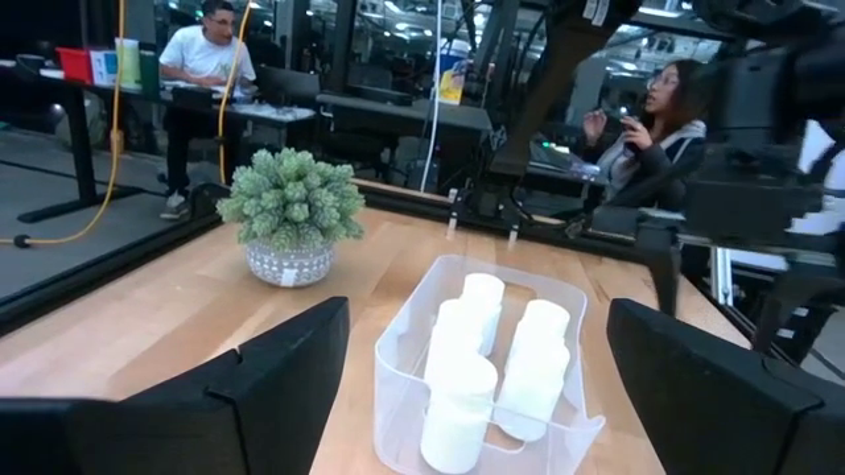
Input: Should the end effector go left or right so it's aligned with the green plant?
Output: left
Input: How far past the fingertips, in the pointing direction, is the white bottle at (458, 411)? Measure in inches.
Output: approximately 4.1 inches
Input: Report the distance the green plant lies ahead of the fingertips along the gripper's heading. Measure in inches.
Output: approximately 12.0 inches
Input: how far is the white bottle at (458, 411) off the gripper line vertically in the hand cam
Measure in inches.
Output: down by 4.9 inches
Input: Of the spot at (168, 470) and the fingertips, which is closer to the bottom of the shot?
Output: the spot at (168, 470)
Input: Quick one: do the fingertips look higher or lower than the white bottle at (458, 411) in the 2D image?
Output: higher
